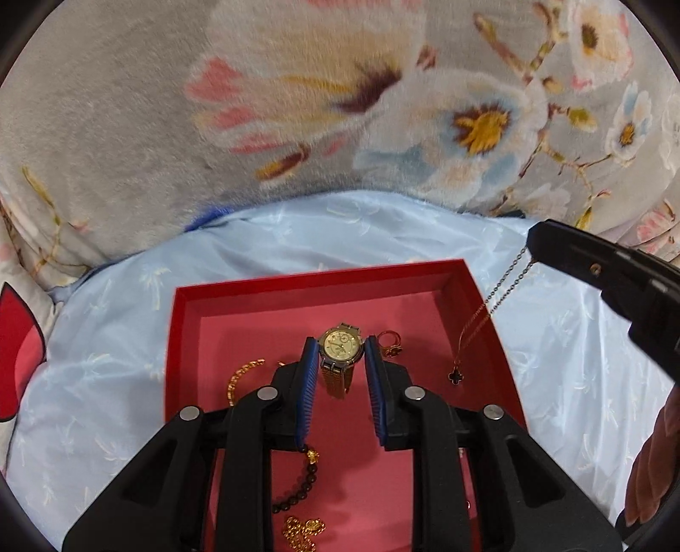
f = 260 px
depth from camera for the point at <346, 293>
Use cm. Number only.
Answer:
21.9
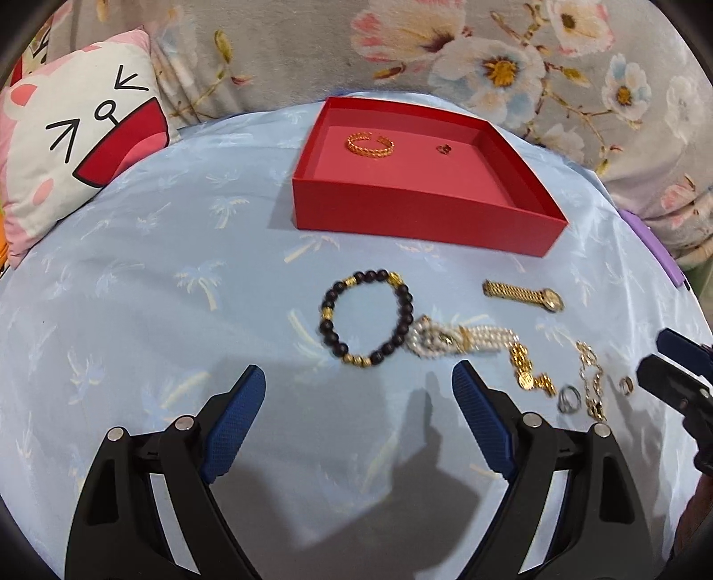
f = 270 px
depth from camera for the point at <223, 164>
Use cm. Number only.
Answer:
28.9
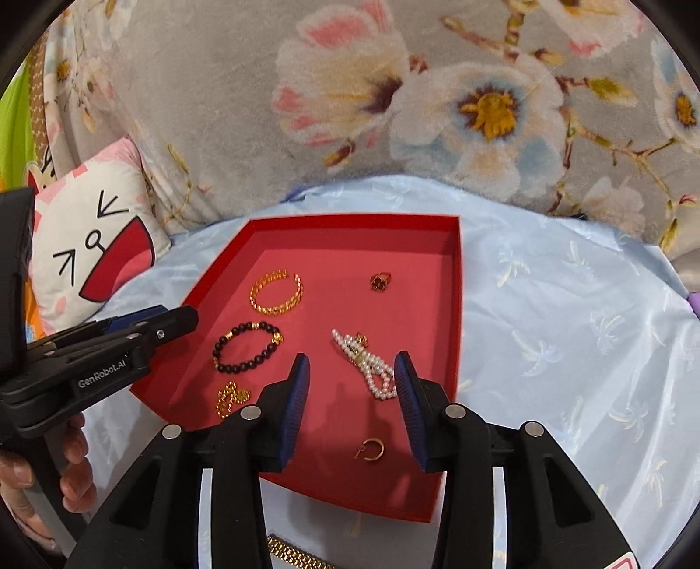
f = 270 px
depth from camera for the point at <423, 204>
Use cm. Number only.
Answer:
29.7
